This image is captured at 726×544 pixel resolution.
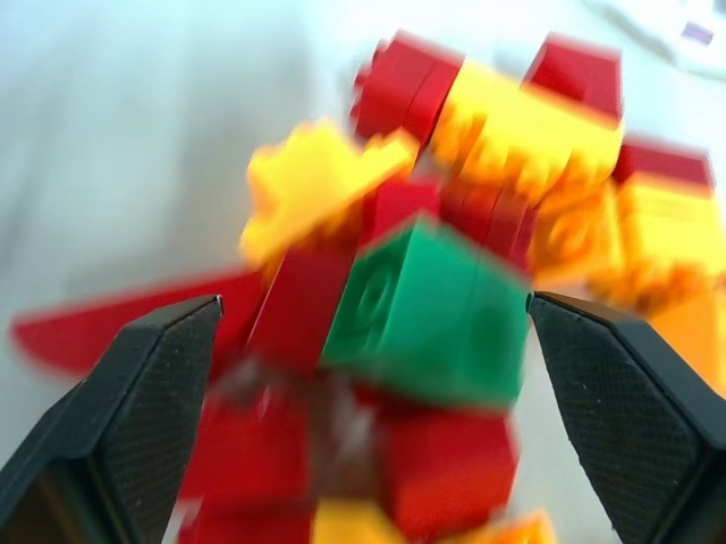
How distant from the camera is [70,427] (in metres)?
0.06

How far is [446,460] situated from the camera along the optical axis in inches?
4.24

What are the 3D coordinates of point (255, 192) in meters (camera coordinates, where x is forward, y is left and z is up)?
(0.128, 0.029, 0.023)

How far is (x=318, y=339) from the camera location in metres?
0.11

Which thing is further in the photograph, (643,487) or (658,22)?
(658,22)

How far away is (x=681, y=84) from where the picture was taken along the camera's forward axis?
21.8cm

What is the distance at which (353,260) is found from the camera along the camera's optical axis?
0.395 feet

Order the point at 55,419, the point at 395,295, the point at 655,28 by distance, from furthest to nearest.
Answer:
the point at 655,28
the point at 395,295
the point at 55,419

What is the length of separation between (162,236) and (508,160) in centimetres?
11.3

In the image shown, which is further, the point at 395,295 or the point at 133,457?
the point at 395,295

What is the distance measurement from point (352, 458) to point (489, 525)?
3.9cm

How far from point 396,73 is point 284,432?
0.12 meters

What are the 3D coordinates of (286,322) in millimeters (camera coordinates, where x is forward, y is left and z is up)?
(111, 17, -13)

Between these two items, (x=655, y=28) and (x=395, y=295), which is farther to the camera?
(x=655, y=28)

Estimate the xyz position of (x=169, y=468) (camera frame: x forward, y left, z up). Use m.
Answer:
(0.073, 0.031, -0.032)

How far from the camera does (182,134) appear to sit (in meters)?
0.16

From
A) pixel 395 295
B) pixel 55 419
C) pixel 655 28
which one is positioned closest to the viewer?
pixel 55 419

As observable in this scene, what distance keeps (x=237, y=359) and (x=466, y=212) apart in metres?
0.08

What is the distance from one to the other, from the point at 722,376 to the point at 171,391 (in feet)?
0.45

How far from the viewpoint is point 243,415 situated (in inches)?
4.04

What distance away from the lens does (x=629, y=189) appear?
0.466 ft

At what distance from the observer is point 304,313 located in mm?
112

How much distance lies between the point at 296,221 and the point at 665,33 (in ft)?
0.76
